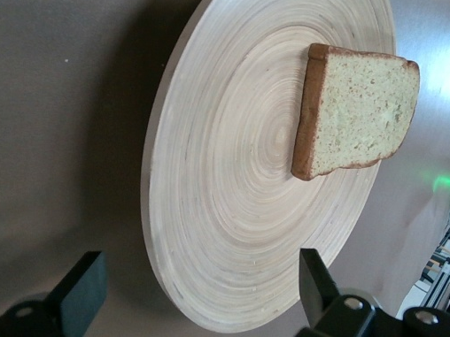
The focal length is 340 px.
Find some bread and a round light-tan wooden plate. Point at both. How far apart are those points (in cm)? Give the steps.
Bread: pixel (359, 102), depth ~ 30.2 cm
Round light-tan wooden plate: pixel (228, 218), depth ~ 25.4 cm
Difference across the image ~ 14.6 cm
Depth difference = 30.2 - 25.4 = 4.8 cm
Total distance = sqrt(difference across the image**2 + depth difference**2) = sqrt(14.6**2 + 4.8**2) = 15.4 cm
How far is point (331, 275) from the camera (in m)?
0.47
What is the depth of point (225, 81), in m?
0.22
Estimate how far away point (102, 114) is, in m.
0.18
